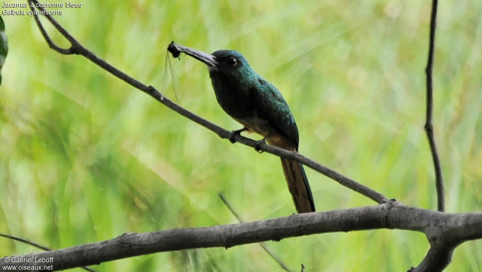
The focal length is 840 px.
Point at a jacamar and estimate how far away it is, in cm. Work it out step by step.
Location: (256, 112)
Endpoints: (172, 42), (314, 210)
Size in the image = √((314 − 172)² + (210 − 42)²) = 220 px
Actual size ≈ 19.0 cm
Depth = focal length × actual size ÷ size in the image = 840 × 19.0 ÷ 220 = 72.5 cm
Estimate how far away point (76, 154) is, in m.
0.728
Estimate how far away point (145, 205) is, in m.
0.723
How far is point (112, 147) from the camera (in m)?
0.734
